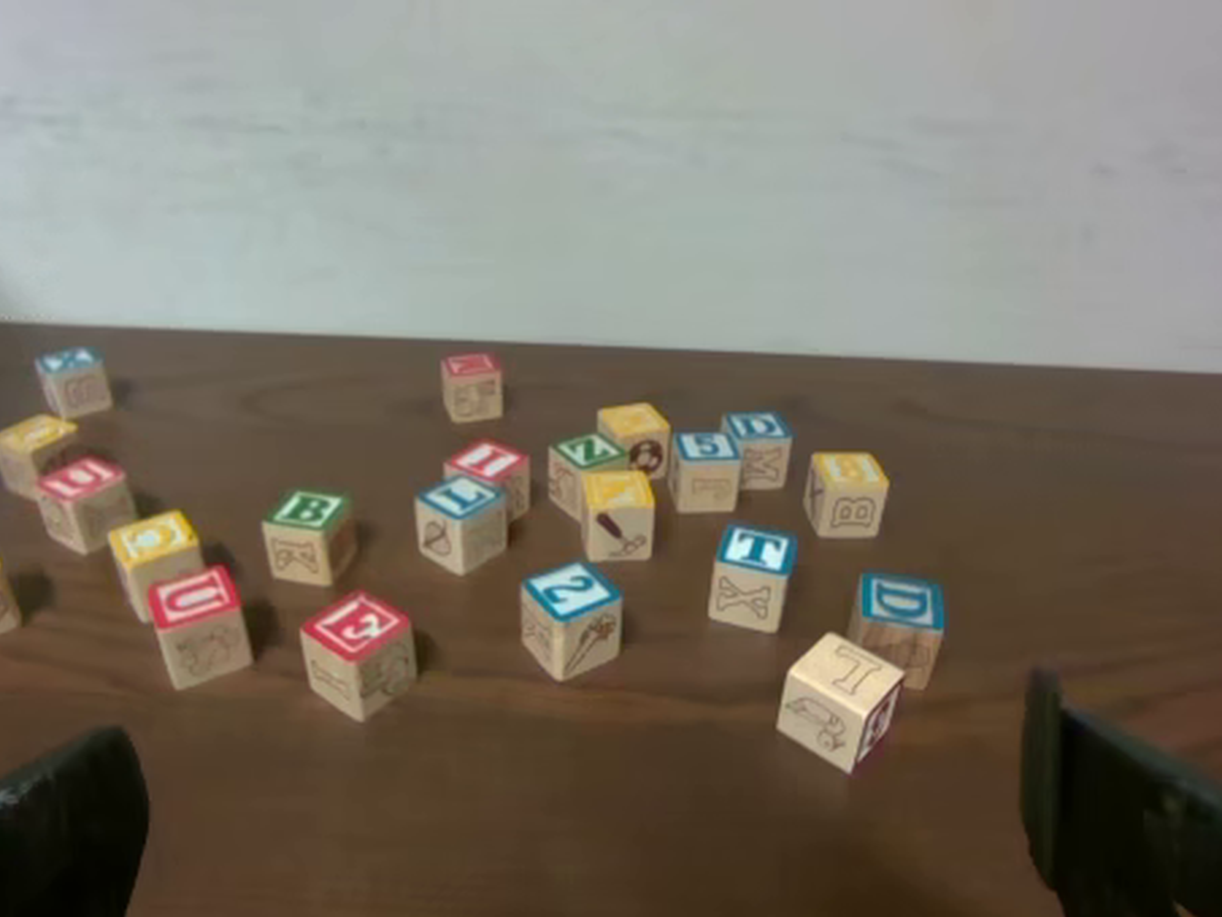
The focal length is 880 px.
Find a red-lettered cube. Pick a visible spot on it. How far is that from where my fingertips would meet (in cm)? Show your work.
Where the fingertips would meet: pixel (571, 805), depth ≈ 9.5 cm
Red-lettered cube: pixel (355, 637), depth ≈ 31.4 cm
Forward = object depth - fingertip depth = 31.4 - 9.5 = 21.9 cm
Right of the fingertips ≈ -7.8 cm
Down from the fingertips ≈ 2.0 cm
Distance = √(forward² + right² + down²) = √(21.9² + (-7.8)² + 2.0²) = 23.3 cm
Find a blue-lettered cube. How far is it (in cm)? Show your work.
Location: (571, 599)
Edge pixels: (571, 563), (571, 674)
Size in pixels = 674 - 563 = 111 px
Real size ≈ 4.3 cm
Distance = focal length × real size / size in pixels = 880 × 4.3 / 111 = 34.1 cm
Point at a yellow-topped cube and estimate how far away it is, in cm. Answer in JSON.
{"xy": [158, 550], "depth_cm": 35.5}
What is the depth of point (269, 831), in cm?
28.0
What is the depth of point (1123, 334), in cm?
59.7
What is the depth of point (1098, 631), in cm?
37.2
